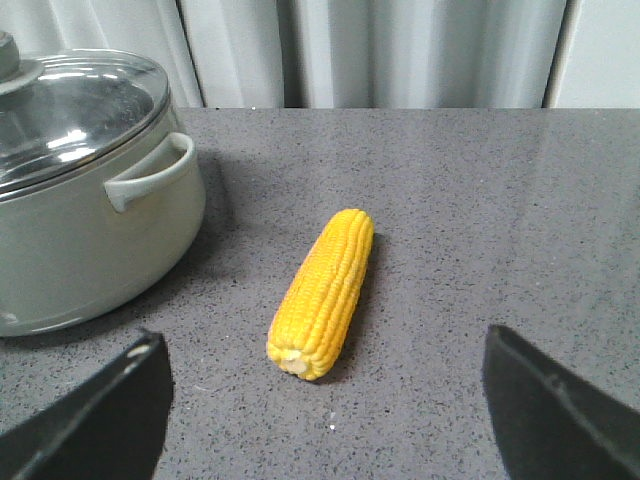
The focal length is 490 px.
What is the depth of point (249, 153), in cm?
57.3
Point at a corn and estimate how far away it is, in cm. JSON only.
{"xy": [307, 332], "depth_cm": 31.4}
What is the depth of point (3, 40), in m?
0.338
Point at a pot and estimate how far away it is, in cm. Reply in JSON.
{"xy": [103, 187], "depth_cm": 31.2}
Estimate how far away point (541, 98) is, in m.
0.610
